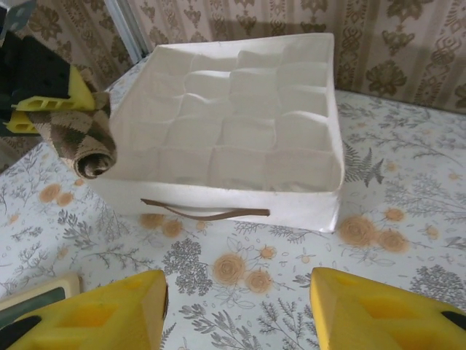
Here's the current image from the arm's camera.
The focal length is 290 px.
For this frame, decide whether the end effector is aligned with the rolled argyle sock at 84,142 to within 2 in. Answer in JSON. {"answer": false}
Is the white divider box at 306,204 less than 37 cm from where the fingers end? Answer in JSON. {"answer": true}
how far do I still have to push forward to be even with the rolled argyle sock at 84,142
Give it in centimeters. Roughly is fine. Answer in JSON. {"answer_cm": 15}
